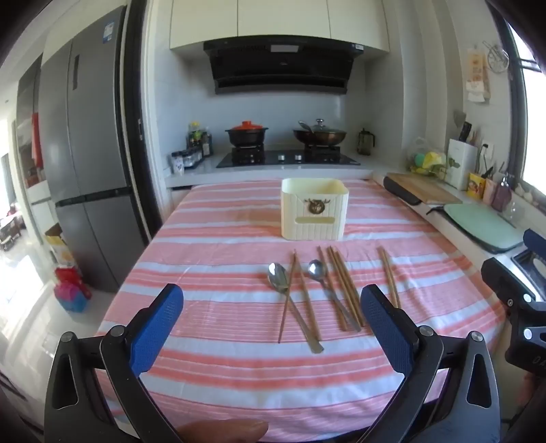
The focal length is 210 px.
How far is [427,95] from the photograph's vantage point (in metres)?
0.792

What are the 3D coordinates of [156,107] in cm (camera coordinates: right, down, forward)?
(-53.5, -55.3, 76.3)

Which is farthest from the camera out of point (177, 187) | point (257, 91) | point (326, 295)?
point (257, 91)

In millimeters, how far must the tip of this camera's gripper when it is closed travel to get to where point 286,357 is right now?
202

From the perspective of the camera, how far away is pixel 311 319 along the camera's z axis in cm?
32.0

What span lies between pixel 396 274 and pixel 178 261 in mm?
496

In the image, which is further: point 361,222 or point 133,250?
point 133,250

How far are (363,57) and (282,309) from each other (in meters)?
1.627

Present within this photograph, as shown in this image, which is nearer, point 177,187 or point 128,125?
point 128,125

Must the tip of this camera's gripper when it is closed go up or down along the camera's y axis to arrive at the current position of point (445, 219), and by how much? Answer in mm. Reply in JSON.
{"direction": "up", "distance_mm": 52}

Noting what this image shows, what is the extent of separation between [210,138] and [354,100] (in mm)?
1083

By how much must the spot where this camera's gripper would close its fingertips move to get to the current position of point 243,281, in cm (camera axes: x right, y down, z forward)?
(-5.6, 7.6, 27.7)

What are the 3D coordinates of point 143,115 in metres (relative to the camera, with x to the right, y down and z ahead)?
(-0.557, -0.480, 0.700)

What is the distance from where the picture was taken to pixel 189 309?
33.9 centimetres

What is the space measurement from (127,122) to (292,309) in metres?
0.980

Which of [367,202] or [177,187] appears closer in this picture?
[367,202]

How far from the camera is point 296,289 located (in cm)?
38.4

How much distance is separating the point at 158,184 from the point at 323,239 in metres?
0.781

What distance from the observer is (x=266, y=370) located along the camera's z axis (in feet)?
0.787

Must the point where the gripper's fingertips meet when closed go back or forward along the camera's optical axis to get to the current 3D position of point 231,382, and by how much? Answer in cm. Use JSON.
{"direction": "forward", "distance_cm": 9.2}

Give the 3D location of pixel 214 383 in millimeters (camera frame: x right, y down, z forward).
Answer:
(-76, 214, 219)

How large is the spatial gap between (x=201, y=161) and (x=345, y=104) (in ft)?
3.543

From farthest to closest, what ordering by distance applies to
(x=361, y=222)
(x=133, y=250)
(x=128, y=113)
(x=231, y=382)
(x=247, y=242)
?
1. (x=133, y=250)
2. (x=128, y=113)
3. (x=361, y=222)
4. (x=247, y=242)
5. (x=231, y=382)

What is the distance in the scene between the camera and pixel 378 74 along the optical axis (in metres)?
0.987

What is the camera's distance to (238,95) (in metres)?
1.243

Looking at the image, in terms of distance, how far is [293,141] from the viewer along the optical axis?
4.652 ft

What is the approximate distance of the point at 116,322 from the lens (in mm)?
283
